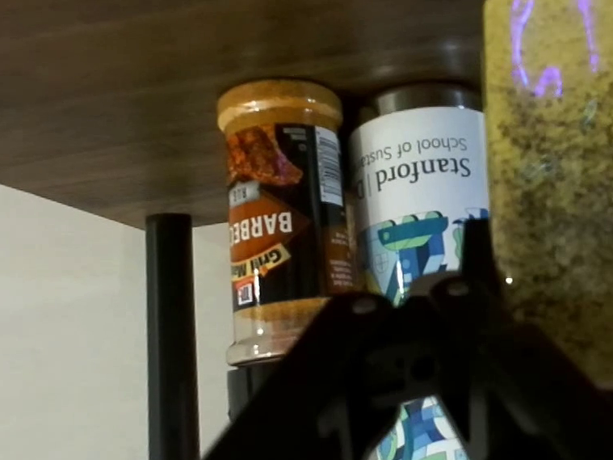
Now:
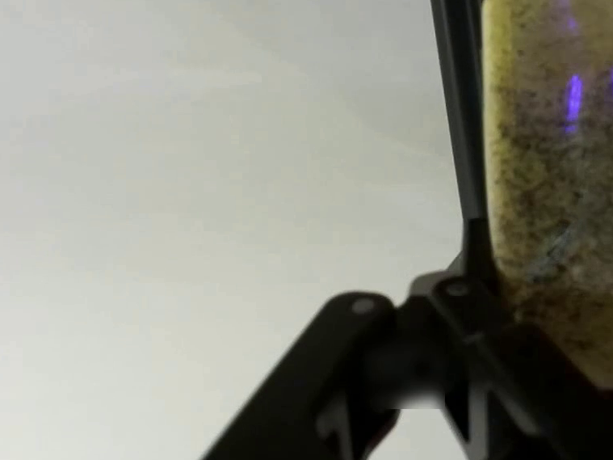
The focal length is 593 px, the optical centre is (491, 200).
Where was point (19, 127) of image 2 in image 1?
out of view
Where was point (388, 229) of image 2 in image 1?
out of view
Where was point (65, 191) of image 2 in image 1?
out of view
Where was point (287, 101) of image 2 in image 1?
out of view
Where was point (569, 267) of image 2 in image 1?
moved
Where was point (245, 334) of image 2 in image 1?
out of view
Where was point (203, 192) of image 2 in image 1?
out of view
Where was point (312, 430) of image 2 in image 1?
on the gripper
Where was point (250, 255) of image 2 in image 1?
out of view
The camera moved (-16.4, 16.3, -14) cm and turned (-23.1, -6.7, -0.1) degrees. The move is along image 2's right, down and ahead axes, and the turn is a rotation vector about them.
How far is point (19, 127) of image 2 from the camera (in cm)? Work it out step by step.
Same point in image 1: out of view, so can't triangulate
Estimated depth ≈ 79.2 cm
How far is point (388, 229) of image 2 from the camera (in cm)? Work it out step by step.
Same point in image 1: out of view, so can't triangulate
Estimated depth ≈ 77.5 cm
